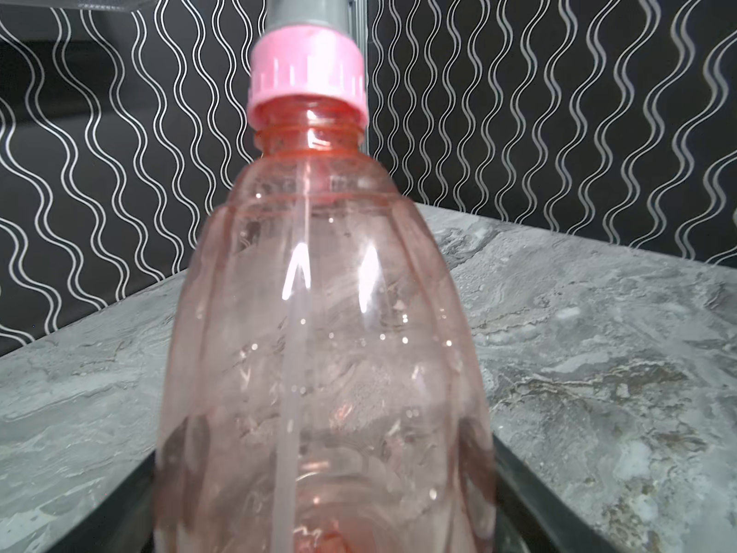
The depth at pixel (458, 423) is 7.5 centimeters.
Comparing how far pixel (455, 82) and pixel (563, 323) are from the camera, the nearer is pixel (563, 323).
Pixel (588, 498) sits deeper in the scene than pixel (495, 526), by 14.1 centimeters.
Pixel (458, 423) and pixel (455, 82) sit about 62.0 centimeters from each other.
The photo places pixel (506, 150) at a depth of 56.4 centimeters.
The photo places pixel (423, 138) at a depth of 64.7 centimeters.
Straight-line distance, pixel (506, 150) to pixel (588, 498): 49.5 centimeters.
